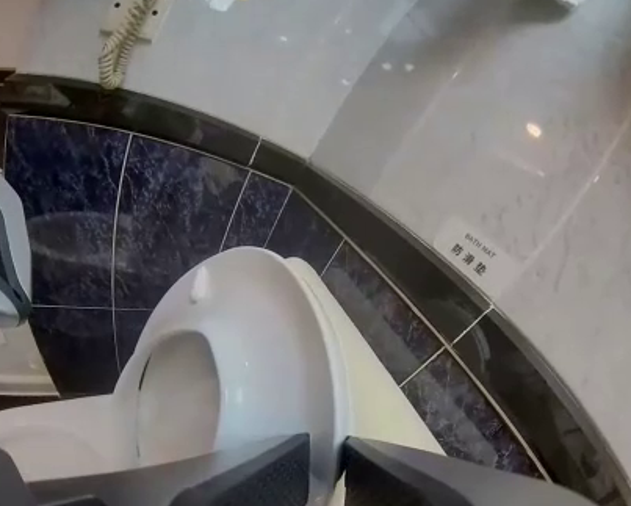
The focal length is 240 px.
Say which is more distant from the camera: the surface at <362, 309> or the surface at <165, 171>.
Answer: surface at <165, 171>
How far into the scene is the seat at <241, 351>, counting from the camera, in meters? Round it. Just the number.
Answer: 0.13
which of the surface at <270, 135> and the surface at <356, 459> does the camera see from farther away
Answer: surface at <270, 135>
